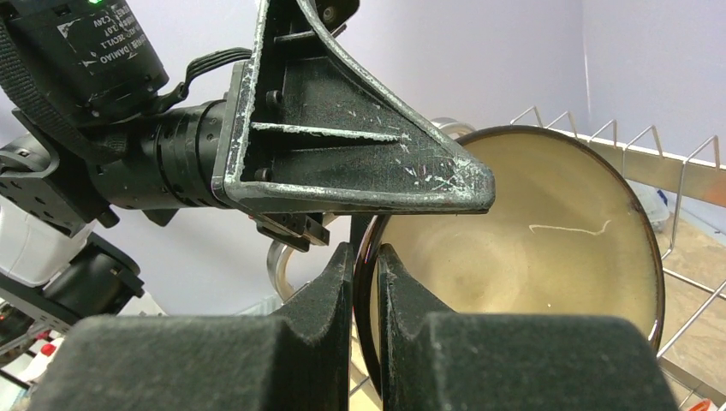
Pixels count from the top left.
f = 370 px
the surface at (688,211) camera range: 59.1 cm.
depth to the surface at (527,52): 66.5 cm.
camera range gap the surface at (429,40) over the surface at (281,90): 49.0 cm.
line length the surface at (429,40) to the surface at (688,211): 50.5 cm.
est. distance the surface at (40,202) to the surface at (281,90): 19.3 cm.
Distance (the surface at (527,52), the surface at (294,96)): 66.2 cm.
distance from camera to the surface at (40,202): 22.3 cm.
